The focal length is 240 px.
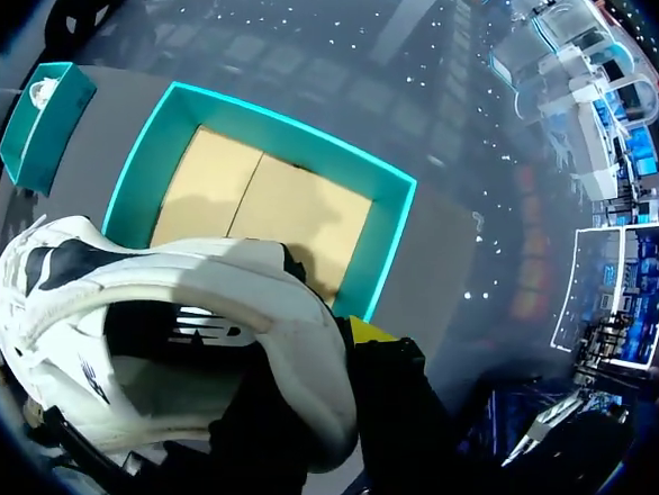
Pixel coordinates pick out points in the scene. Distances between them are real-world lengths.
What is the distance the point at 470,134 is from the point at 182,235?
68.3 centimetres

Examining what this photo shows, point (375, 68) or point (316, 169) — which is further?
point (375, 68)

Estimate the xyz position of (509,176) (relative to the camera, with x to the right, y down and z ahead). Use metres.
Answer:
(0.521, -0.197, 0.520)

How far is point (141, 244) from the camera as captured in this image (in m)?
0.318

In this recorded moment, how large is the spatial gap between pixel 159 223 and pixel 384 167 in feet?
1.250

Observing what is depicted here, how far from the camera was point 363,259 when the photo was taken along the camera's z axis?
36.0 centimetres

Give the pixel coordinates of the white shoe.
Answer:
[196,299]

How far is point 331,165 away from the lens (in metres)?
0.337

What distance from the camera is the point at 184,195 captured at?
1.157 feet

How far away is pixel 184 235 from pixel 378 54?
57.7 centimetres

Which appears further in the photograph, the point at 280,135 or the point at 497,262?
the point at 497,262

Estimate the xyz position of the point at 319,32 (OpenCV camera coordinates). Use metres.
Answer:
(-0.027, -0.507, 0.393)

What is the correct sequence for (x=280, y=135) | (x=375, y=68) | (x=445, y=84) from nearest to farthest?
(x=280, y=135), (x=375, y=68), (x=445, y=84)

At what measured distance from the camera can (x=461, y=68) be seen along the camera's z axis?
0.483 meters

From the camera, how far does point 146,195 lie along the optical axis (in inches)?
11.31

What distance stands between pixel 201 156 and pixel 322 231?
0.254m

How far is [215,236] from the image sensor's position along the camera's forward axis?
1.203 ft

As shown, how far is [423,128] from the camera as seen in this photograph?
452mm
